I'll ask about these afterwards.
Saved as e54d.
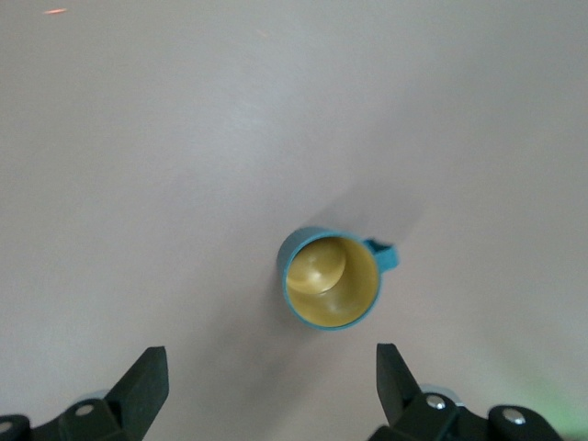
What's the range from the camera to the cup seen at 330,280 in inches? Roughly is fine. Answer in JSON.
{"value_in": 15}

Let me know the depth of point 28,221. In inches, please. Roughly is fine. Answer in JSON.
{"value_in": 14}

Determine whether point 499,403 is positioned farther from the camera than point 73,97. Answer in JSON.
{"value": true}

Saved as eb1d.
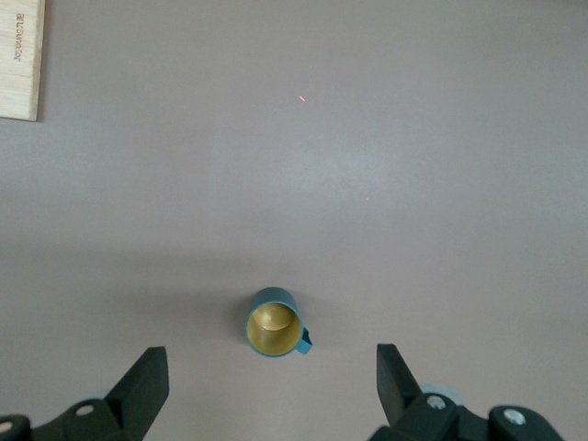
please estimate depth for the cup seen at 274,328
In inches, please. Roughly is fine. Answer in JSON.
{"value_in": 23}

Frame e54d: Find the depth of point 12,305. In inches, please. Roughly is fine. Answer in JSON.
{"value_in": 14}

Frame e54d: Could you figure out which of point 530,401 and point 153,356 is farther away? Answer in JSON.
{"value": "point 530,401"}

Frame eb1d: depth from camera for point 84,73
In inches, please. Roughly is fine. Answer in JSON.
{"value_in": 22}

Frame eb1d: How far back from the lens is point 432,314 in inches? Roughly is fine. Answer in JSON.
{"value_in": 24}

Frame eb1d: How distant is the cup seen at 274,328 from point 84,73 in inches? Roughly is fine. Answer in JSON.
{"value_in": 20}

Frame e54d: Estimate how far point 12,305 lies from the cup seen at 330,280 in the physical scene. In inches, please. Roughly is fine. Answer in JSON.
{"value_in": 13}

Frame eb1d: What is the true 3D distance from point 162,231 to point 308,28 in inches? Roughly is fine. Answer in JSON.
{"value_in": 16}

